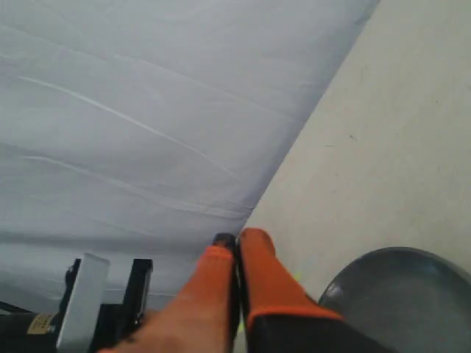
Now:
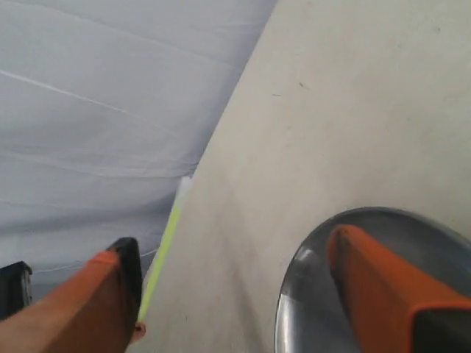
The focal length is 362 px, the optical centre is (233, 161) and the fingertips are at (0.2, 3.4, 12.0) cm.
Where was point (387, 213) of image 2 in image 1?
[404, 252]
